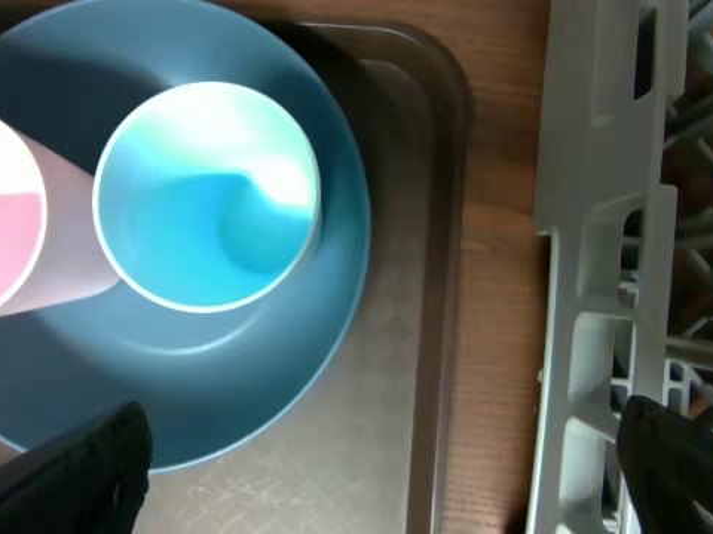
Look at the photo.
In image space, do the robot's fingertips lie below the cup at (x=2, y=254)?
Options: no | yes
yes

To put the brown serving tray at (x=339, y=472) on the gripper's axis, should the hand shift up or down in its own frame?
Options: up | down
down

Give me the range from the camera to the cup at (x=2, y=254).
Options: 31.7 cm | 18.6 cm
18.6 cm

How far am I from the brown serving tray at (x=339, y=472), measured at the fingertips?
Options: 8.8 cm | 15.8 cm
15.8 cm

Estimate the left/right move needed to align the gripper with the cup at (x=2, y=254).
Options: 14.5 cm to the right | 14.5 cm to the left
14.5 cm to the left

